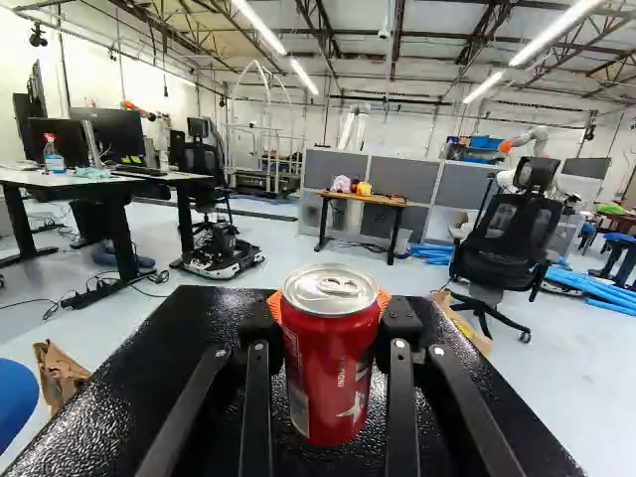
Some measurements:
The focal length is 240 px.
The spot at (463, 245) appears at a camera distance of 1.643 metres.
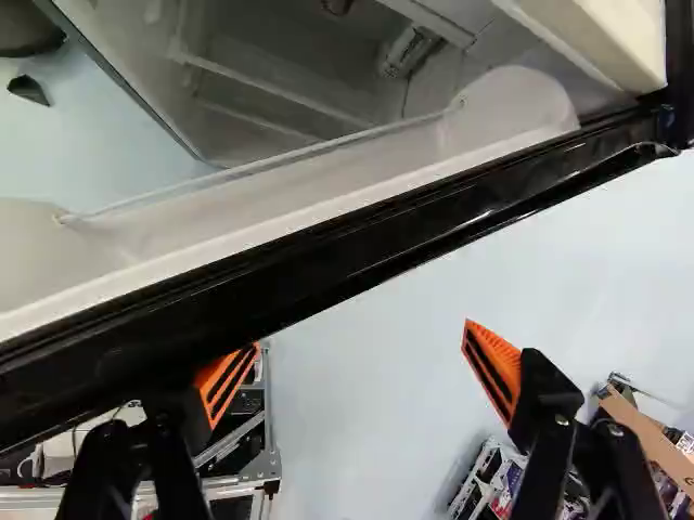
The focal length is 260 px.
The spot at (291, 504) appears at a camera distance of 1.038 metres.
